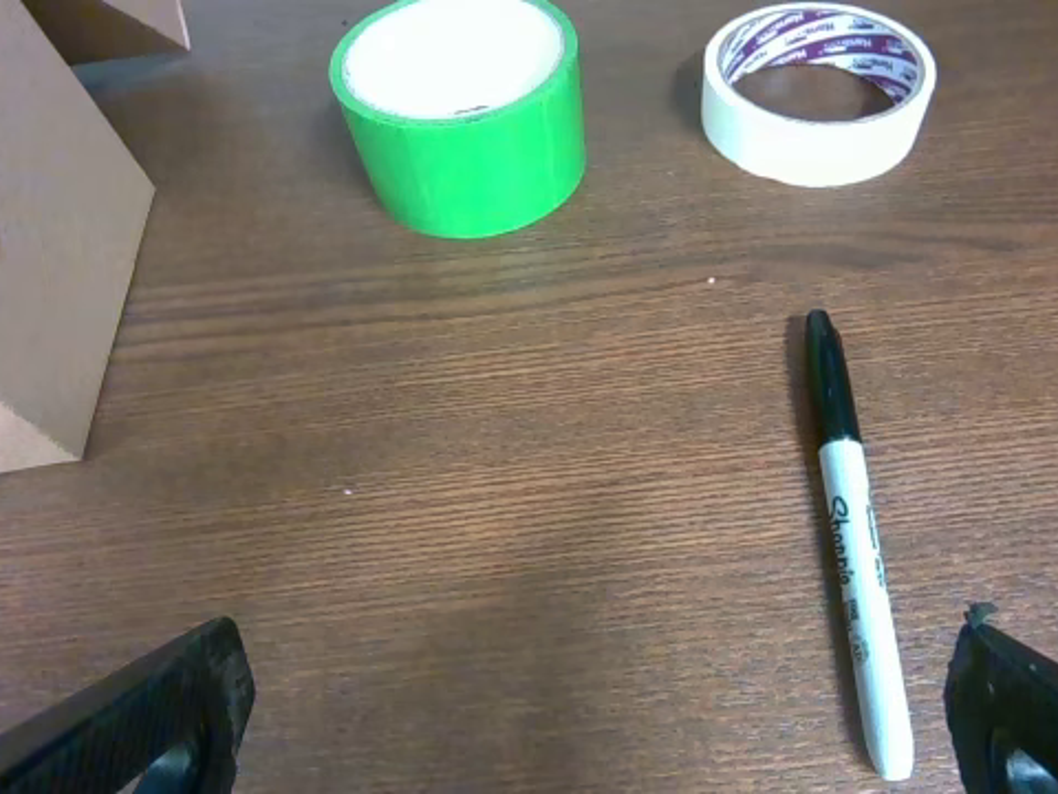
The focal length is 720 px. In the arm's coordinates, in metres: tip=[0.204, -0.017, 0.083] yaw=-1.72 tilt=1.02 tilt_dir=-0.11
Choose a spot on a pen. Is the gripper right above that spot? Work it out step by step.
Pen: pixel (843, 455)
Spot straight below the gripper: (620, 756)
Gap right in the picture ≈ 0.064 m
Gap up in the picture ≈ 0.076 m
Picture right, in the arm's axes = (cos(yaw), sin(yaw)) = (cos(-1.72), sin(-1.72)) = (-0.149, -0.989)
Picture up, in the arm's axes = (-sin(yaw), cos(yaw)) = (0.989, -0.149)
Move = gap right * picture right + gap up * picture up = 0.064 * (-0.149, -0.989) + 0.076 * (0.989, -0.149) = (0.066, -0.075) m
Goal = tip + move = (0.204, -0.017) + (0.066, -0.075) = (0.270, -0.092) m
Length of the move = sqrt(0.066^2 + (-0.075)^2) = 0.100 m
Lined up (within 0.02 m)? 0.100 >= 0.02, so no
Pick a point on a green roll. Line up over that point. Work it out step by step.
Green roll: pixel (457, 73)
Spot straight below the gripper: (620, 756)
Gap right in the picture ≈ -0.065 m
Gap up in the picture ≈ 0.248 m
Picture right, in the arm's axes = (cos(yaw), sin(yaw)) = (cos(-1.72), sin(-1.72)) = (-0.149, -0.989)
Picture up, in the arm's axes = (-sin(yaw), cos(yaw)) = (0.989, -0.149)
Move = gap right * picture right + gap up * picture up = -0.065 * (-0.149, -0.989) + 0.248 * (0.989, -0.149) = (0.255, 0.027) m
Goal = tip + move = (0.204, -0.017) + (0.255, 0.027) = (0.459, 0.010) m
Length of the move = sqrt(0.255^2 + 0.027^2) = 0.256 m
Lined up already (within 0.02 m)? 0.256 >= 0.02, so no
